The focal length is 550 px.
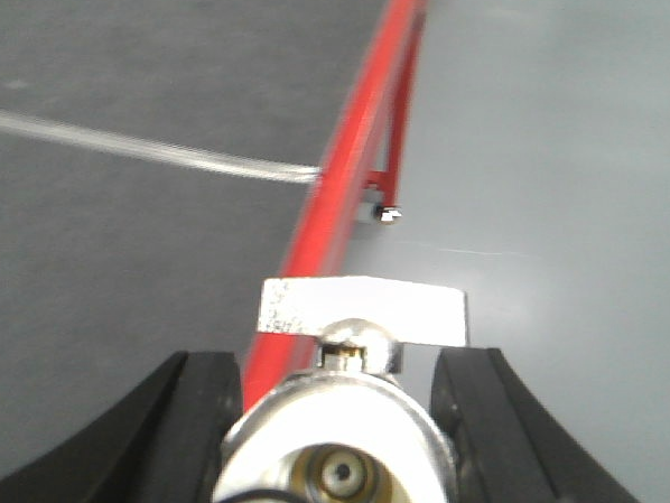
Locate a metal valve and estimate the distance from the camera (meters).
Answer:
(341, 455), 0.109 meters

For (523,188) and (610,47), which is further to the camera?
(610,47)

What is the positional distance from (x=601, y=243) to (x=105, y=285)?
149.0 cm

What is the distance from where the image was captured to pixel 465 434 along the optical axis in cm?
9.0

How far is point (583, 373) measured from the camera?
4.744ft

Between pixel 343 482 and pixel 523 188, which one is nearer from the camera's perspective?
pixel 343 482

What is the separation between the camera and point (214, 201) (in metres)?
0.581

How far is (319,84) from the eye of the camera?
702 millimetres

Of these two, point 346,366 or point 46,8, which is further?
point 46,8

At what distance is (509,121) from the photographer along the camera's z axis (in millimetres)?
1889

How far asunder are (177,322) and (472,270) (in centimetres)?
124.9

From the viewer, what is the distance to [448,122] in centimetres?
189.3

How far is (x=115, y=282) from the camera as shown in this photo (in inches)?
20.30

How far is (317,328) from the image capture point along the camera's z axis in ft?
0.478

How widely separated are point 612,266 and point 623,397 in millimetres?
371

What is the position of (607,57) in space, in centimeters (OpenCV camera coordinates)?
(101.5, -72.3, 205.9)

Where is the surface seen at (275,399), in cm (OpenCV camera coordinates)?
(-1.1, 2.7, 10.3)

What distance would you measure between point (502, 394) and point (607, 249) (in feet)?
5.583
